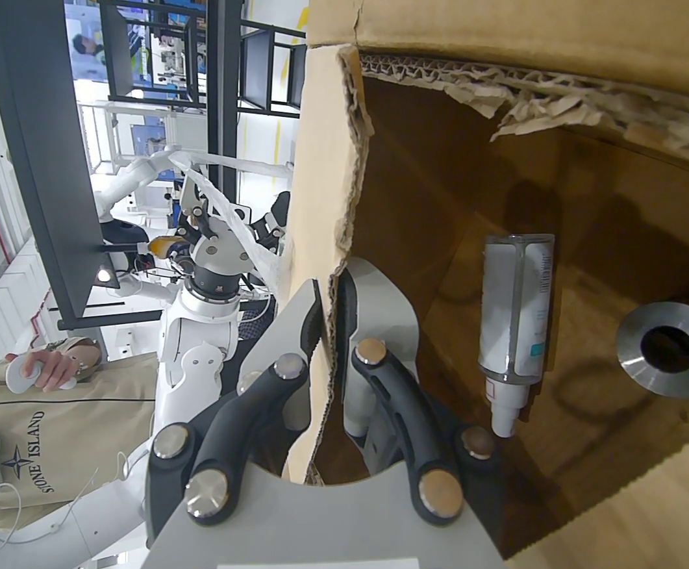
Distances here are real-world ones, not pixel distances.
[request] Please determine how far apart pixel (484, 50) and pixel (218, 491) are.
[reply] Just about 104 mm.
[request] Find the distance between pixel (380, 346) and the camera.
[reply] Looks like 83 mm.
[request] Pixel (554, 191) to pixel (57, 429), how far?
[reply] Somewhere around 992 mm.
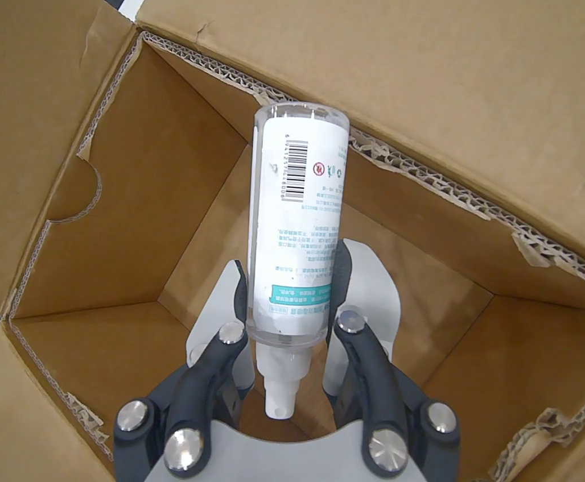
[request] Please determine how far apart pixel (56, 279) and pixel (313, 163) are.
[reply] Just about 231 mm.
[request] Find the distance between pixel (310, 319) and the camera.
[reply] Looks like 103 mm.
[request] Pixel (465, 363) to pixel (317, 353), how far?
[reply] Somewhere around 131 mm.
